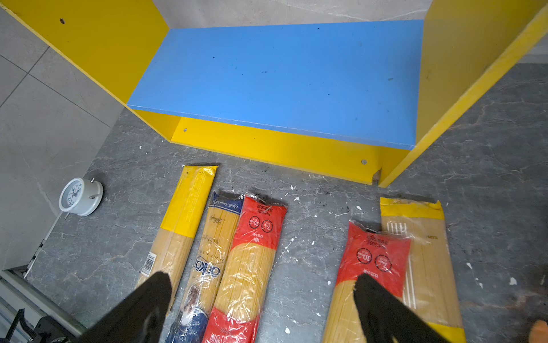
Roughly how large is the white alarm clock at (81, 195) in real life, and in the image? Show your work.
Physical size: about 9.7 cm
Endpoints: (62, 191), (100, 200)
Size in pixels = sqrt((100 - 62)^2 + (200 - 191)^2) = 39 px
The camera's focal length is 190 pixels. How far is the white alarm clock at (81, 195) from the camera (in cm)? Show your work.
Distance = focal length * physical size / size in pixels = 190 * 9.7 / 39 = 47.3 cm
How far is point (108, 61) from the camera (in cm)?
34.3
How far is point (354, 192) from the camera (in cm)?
35.7
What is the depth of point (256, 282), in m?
0.316
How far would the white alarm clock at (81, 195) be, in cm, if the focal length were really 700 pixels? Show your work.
Distance = focal length * physical size / size in pixels = 700 * 9.7 / 39 = 174.1 cm
